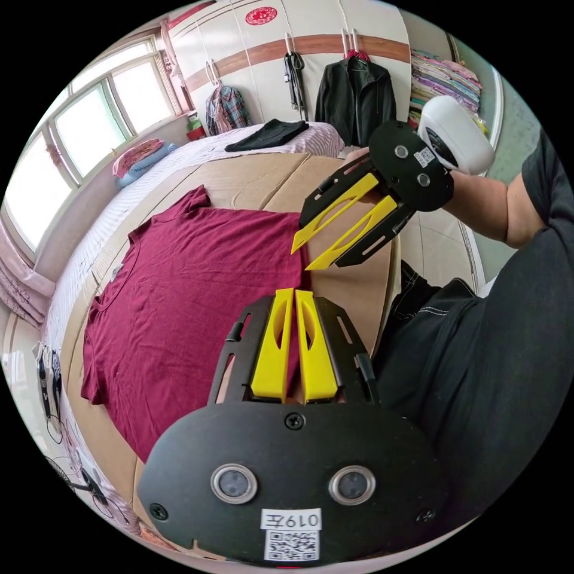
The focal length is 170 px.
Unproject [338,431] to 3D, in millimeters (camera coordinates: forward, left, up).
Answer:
(43, -16, -46)

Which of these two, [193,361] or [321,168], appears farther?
[321,168]

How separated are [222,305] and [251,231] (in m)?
0.182

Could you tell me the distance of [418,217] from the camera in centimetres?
133.1

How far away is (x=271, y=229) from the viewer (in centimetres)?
36.1

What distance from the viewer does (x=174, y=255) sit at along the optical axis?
398 mm

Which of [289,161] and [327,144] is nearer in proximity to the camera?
[289,161]

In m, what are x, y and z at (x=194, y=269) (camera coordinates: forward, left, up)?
(0.355, 0.221, 0.051)

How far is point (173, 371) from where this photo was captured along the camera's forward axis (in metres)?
0.253

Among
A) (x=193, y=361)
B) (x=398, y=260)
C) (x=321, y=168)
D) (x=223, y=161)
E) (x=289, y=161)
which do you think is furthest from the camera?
(x=223, y=161)

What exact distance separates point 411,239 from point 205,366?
5.469ft

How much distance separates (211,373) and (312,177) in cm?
58.4

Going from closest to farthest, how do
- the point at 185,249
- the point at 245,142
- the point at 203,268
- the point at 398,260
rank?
the point at 398,260 → the point at 203,268 → the point at 185,249 → the point at 245,142

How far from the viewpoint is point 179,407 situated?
0.220 meters

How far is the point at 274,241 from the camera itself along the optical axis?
34.4 cm

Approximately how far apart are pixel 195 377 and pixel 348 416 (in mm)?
293

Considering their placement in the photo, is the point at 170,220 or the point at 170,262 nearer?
the point at 170,262

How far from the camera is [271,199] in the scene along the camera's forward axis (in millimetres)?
434

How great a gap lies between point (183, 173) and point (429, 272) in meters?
1.919

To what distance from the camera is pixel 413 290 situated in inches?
12.57

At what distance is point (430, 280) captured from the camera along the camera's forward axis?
1.021 meters

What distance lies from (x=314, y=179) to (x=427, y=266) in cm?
121.7

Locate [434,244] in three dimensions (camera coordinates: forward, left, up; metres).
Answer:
(1.167, -1.332, 0.429)
